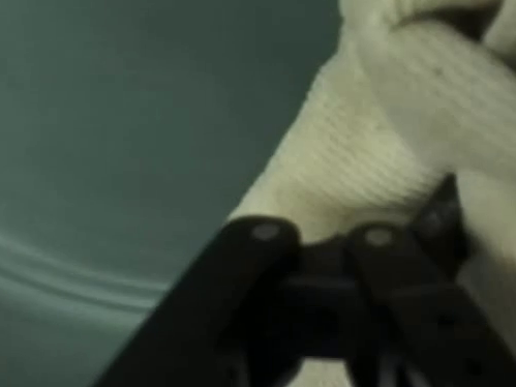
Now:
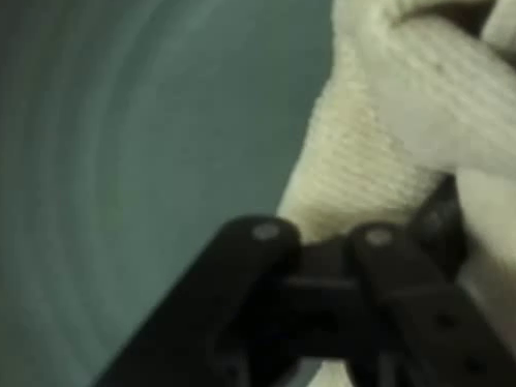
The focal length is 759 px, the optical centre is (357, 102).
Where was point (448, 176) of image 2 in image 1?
moved
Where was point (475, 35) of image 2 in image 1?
moved
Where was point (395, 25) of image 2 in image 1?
moved
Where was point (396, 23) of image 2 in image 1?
moved
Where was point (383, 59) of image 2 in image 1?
moved
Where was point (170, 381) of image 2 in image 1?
on the gripper
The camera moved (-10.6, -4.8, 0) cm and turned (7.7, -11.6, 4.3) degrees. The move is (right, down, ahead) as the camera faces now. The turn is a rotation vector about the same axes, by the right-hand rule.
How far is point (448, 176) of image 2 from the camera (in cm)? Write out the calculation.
Match in image 1: it moved, so can't triangulate
Estimated depth ≈ 14.5 cm
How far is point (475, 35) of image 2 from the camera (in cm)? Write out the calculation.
Match in image 1: it moved, so can't triangulate
Estimated depth ≈ 13.2 cm
